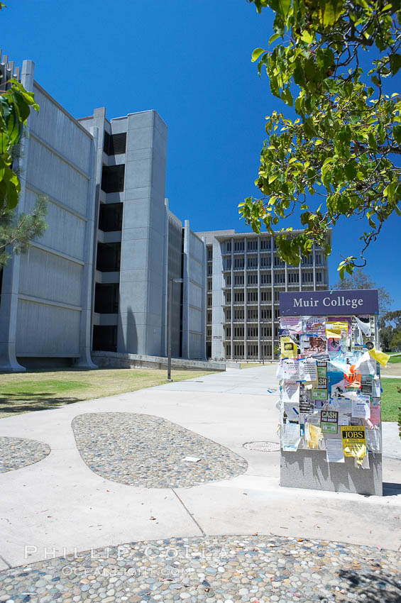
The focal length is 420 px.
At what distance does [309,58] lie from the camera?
99.5 inches

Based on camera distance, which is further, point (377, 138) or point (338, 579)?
point (377, 138)

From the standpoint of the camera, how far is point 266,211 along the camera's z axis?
4.50m

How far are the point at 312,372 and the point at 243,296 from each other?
74481 mm

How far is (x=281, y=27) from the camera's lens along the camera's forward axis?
94.0 inches

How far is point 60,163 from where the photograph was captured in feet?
111

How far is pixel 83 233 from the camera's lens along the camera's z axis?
36.9 metres

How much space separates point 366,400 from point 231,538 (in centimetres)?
221

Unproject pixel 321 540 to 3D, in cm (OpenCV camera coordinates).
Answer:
(105, 209, 366)

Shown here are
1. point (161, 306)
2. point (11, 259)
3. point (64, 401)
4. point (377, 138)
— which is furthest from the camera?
point (161, 306)

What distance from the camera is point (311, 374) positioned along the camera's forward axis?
497 cm

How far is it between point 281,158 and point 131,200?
38.6 metres

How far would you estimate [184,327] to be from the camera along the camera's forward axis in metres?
53.1

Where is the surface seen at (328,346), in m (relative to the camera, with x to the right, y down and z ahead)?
(1.53, 0.54, 5.02)

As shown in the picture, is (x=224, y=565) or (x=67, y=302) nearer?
(x=224, y=565)

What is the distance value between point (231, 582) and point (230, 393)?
43.7ft

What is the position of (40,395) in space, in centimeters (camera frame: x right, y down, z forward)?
(-578, 340, 1519)

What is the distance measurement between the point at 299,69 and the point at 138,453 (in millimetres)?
5903

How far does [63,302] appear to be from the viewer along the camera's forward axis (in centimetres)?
3403

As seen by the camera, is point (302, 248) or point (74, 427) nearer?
point (302, 248)

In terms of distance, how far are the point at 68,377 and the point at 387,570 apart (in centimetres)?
2354

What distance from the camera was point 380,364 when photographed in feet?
16.2

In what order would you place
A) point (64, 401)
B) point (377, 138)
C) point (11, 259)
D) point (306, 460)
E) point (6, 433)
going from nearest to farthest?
point (377, 138) < point (306, 460) < point (6, 433) < point (64, 401) < point (11, 259)
